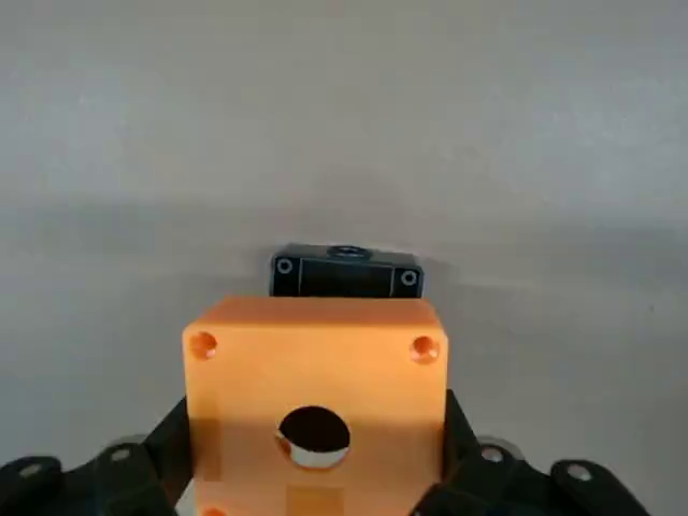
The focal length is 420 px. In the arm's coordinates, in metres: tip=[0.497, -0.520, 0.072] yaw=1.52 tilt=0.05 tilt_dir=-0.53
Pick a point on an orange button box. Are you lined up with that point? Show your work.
Orange button box: at (314, 404)
Going straight down, the gripper lands at: (323, 399)
Gap right in the image: about 0.000 m
Gap up in the image: about 0.016 m
Image right, in the arm's axes = (cos(yaw), sin(yaw)) = (cos(1.52), sin(1.52)) = (0.051, 0.999)
Image up, in the arm's axes = (-sin(yaw), cos(yaw)) = (-0.999, 0.051)
Move = gap right * image right + gap up * image up = 0.000 * (0.051, 0.999) + 0.016 * (-0.999, 0.051) = (-0.016, 0.001) m
Target = tip + move = (0.497, -0.520) + (-0.016, 0.001) = (0.481, -0.519) m
Length of the move = sqrt((-0.016)^2 + 0.001^2) = 0.016 m
Lined up (within 0.02 m)? 0.016 < 0.02, so yes
